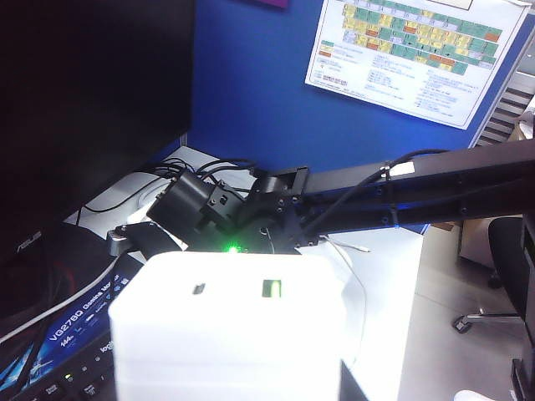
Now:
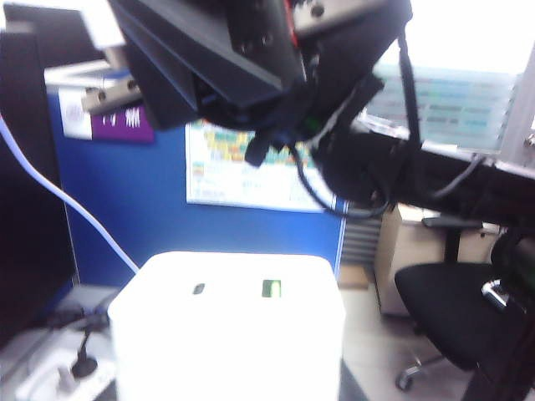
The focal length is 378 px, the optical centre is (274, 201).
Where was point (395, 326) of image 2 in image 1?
[470, 272]
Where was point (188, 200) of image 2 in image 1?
[307, 80]
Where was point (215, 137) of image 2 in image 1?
[355, 14]
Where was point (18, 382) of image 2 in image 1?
[130, 211]
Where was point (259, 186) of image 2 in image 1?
[388, 82]
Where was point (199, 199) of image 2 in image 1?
[319, 81]
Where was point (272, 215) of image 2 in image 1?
[393, 118]
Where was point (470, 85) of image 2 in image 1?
out of view
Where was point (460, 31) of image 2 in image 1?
out of view
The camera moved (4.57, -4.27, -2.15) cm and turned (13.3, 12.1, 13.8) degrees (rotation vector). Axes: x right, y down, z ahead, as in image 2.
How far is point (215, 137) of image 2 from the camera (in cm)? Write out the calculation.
Match in image 1: (355, 14)
Lens distortion: small
Without the rotation = (355, 14) rotated by (-13.3, -12.1, -13.8) degrees = (239, 111)
Disparity in y = 111 - 137 = -26 px
Pixels from centre = 111 - 201 = -90 px
Depth = (focal length * move down - pixels from centre * move ahead) / disparity = (378 * (-4.27) - (-90) * (-2.15)) / (-26) = (-1614.06 - 193.5) / (-26) = -1807.56 / (-26) = 69.5 cm
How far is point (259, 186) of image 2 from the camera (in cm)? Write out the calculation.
Match in image 1: (388, 82)
Lens distortion: small
Without the rotation = (388, 82) rotated by (-13.3, -12.1, -13.8) degrees = (283, 163)
Disparity in x = 283 - 259 = 24 px
Pixels from centre = 283 - 274 = 9 px
Depth = (focal length * move right - pixels from centre * move ahead) / disparity = (378 * 4.57 - 9 * (-2.15)) / 24 = (1727.46 - (-19.35)) / 24 = 1746.81 / 24 = 72.8 cm
